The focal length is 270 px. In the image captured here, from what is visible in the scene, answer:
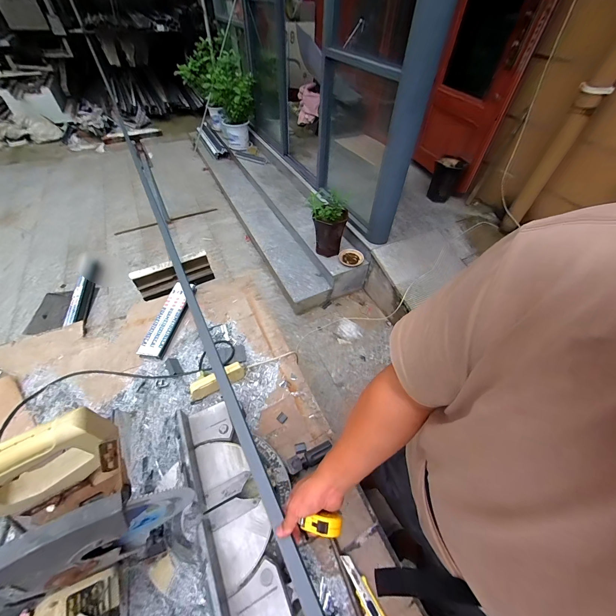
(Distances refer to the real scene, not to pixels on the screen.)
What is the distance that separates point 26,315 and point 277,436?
2.128 meters

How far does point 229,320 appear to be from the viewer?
3.438 ft

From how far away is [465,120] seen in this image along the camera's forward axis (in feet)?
7.206

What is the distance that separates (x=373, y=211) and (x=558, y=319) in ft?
6.588

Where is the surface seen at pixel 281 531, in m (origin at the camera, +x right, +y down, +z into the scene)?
(-0.051, 0.423, 0.519)

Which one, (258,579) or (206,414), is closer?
(258,579)

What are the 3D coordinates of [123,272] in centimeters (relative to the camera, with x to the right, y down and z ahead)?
(-152.1, -29.4, 225.7)

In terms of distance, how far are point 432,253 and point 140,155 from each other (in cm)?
239.5

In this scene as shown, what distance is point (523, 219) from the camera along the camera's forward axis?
7.056 ft

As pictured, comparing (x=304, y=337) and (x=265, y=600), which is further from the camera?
(x=304, y=337)

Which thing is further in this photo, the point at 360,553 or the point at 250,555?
the point at 360,553

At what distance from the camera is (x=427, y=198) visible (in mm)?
2384

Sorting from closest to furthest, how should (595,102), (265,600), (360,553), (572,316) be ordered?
(572,316) < (265,600) < (360,553) < (595,102)

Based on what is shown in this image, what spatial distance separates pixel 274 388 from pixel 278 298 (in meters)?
1.233

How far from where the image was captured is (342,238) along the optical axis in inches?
78.58

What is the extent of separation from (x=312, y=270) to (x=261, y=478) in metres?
1.601

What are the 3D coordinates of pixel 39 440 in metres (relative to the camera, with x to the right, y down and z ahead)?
(-0.317, 0.157, 0.324)

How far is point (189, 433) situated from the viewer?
72.8 cm

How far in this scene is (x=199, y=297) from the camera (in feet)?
3.591

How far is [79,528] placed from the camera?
316mm

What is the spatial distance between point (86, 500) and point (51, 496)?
4.8 centimetres

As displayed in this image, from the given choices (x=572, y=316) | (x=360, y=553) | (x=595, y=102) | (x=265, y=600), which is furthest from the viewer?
(x=595, y=102)

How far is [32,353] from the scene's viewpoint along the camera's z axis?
0.920 m
